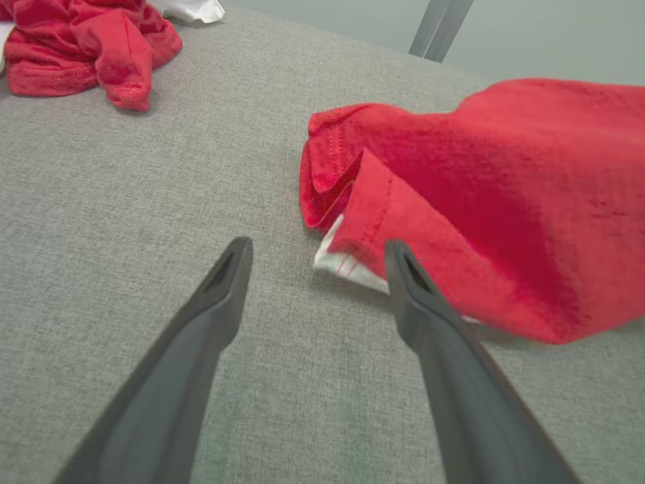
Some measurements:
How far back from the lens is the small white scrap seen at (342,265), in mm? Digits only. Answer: 160
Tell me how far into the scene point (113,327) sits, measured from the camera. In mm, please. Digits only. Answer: 140
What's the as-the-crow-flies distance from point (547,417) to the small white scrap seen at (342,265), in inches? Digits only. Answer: 4.9
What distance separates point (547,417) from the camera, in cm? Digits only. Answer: 16.3
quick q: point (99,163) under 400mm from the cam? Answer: Yes.
